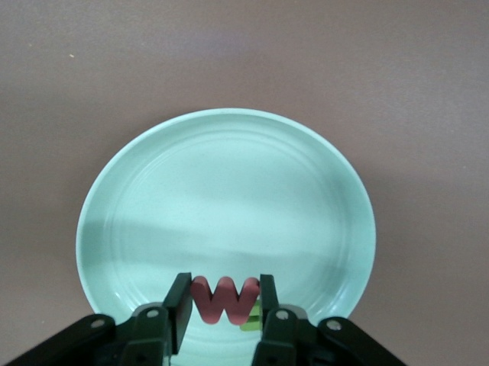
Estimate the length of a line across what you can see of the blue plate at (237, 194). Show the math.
Real span ≈ 18.7 cm
Edges: (80, 215), (373, 216)
Span in pixels = √((373 − 80)² + (216 − 215)²) = 293 px
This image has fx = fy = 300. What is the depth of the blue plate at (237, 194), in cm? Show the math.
Distance = focal length × real span ÷ span in pixels = 300 × 18.7 ÷ 293 = 19.1 cm
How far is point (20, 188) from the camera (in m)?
0.200
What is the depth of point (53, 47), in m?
0.179
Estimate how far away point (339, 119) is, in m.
0.205
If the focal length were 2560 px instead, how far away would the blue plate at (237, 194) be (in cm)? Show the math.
Distance = focal length × real span ÷ span in pixels = 2560 × 18.7 ÷ 293 = 163.4 cm
